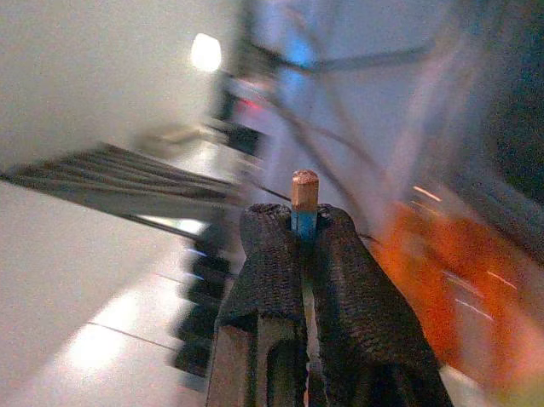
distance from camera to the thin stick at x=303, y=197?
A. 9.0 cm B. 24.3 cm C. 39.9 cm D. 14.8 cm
A
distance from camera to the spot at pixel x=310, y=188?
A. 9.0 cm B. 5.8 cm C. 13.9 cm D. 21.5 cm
A
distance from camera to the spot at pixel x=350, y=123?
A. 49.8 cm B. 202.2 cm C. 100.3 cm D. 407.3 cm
A
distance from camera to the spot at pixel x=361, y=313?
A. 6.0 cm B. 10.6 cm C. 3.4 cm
A
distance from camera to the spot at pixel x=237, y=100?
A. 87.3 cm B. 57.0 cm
B
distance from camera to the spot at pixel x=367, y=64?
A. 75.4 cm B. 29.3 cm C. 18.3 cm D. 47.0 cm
D
